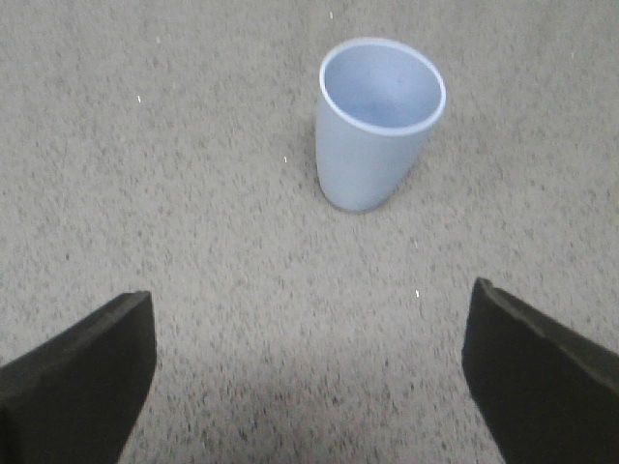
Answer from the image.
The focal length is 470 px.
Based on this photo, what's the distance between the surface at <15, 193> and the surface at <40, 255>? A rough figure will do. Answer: 6 centimetres
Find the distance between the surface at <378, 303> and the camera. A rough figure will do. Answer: 33 centimetres
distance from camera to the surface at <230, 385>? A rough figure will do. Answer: 29 centimetres
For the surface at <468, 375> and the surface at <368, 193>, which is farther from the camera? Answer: the surface at <368, 193>
